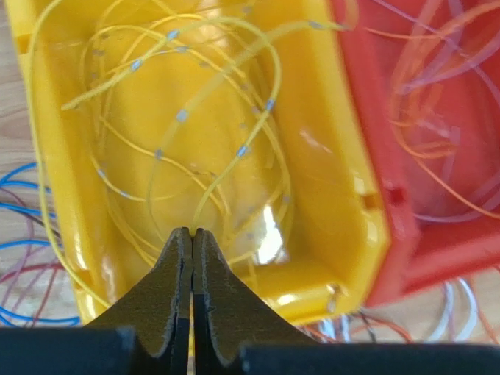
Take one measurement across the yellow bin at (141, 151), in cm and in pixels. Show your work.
Actual size: about 12.1 cm
Edge pixels: (40, 162), (350, 97)
Size in pixels = sqrt((350 - 40)^2 + (162 - 97)^2) = 317 px
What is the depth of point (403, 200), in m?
0.185
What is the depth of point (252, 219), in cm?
25.7
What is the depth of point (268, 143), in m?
0.259
